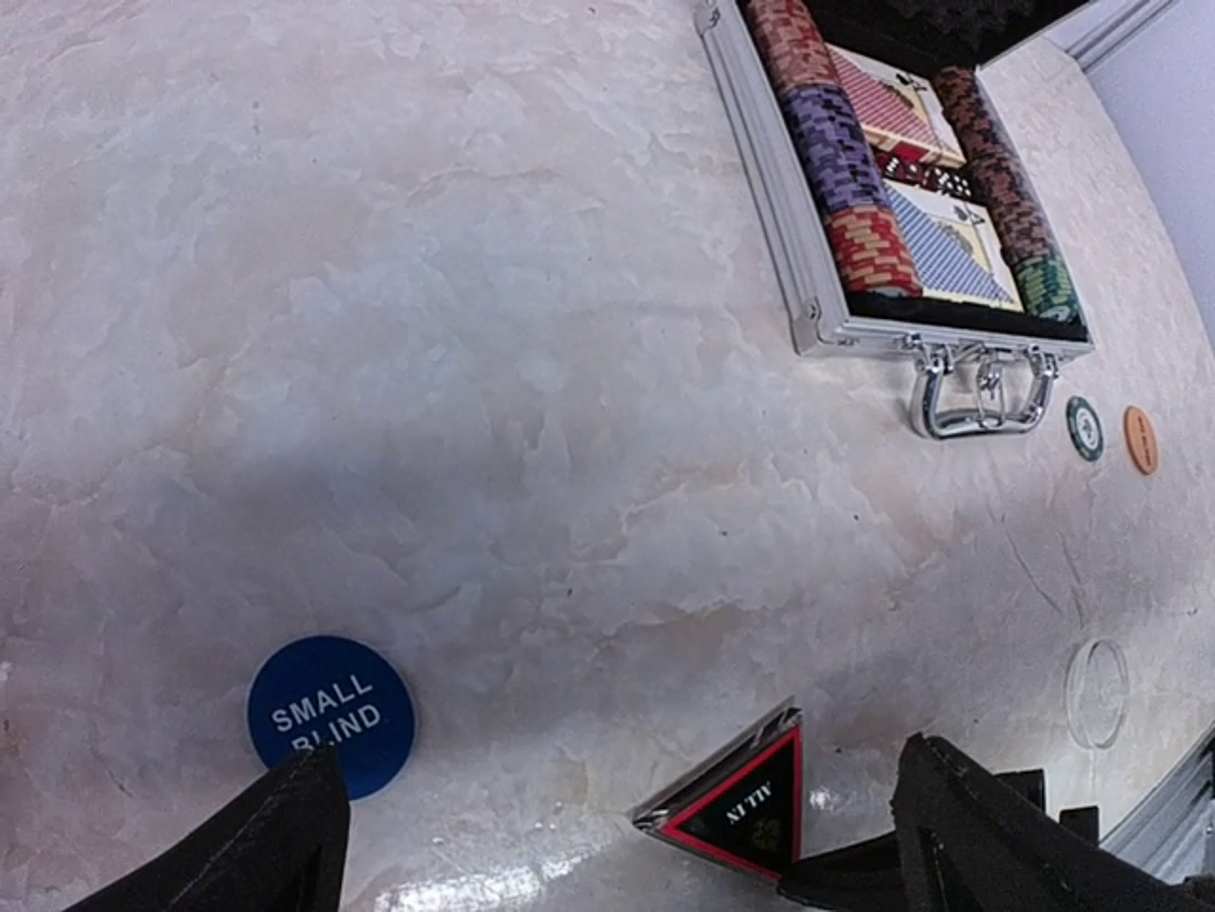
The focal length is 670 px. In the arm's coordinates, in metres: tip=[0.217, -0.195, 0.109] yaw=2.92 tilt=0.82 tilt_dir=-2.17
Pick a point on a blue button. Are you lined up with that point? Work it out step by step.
Blue button: pixel (327, 688)
Where the gripper would land if lowered straight down: (489, 723)
Gap right in the picture ≈ -0.048 m
Gap up in the picture ≈ 0.010 m
Picture right, in the arm's axes = (cos(yaw), sin(yaw)) = (cos(2.92), sin(2.92)) = (-0.976, 0.220)
Picture up, in the arm's axes = (-sin(yaw), cos(yaw)) = (-0.220, -0.976)
Move = gap right * picture right + gap up * picture up = -0.048 * (-0.976, 0.220) + 0.010 * (-0.220, -0.976) = (0.045, -0.020) m
Goal = tip + move = (0.217, -0.195) + (0.045, -0.020) = (0.262, -0.215) m
Distance to move = sqrt(0.045^2 + (-0.020)^2) = 0.049 m
Lined up (within 0.02 m)? 0.049 >= 0.02, so no
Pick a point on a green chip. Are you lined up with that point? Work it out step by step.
Green chip: pixel (1086, 432)
Where the gripper would land if lowered straight down: (489, 723)
Gap right in the picture ≈ 0.347 m
Gap up in the picture ≈ 0.125 m
Picture right, in the arm's axes = (cos(yaw), sin(yaw)) = (cos(2.92), sin(2.92)) = (-0.976, 0.220)
Picture up, in the arm's axes = (-sin(yaw), cos(yaw)) = (-0.220, -0.976)
Move = gap right * picture right + gap up * picture up = 0.347 * (-0.976, 0.220) + 0.125 * (-0.220, -0.976) = (-0.366, -0.046) m
Goal = tip + move = (0.217, -0.195) + (-0.366, -0.046) = (-0.149, -0.241) m
Distance to move = sqrt((-0.366)^2 + (-0.046)^2) = 0.369 m
Lined up (within 0.02 m)? 0.369 >= 0.02, so no
